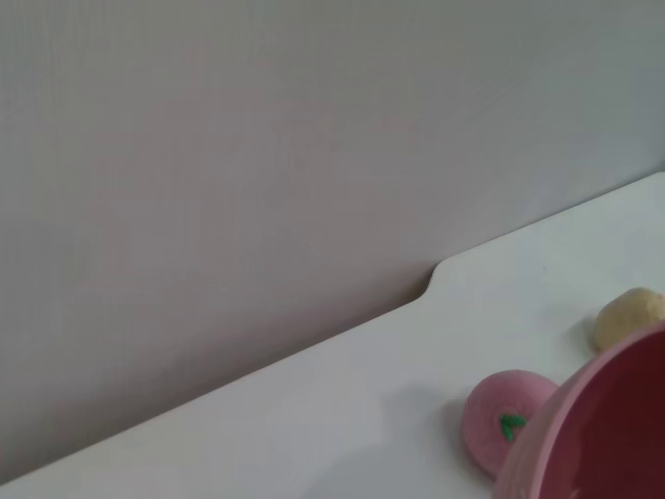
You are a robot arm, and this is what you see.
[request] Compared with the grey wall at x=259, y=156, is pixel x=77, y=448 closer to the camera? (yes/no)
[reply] no
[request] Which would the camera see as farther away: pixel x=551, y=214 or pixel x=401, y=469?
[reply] pixel x=551, y=214
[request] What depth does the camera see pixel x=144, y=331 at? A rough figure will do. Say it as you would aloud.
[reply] thirty-five centimetres
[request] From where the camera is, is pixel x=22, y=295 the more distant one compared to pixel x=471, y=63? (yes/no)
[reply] no
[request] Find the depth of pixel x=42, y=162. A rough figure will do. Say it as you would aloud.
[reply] twenty-five centimetres
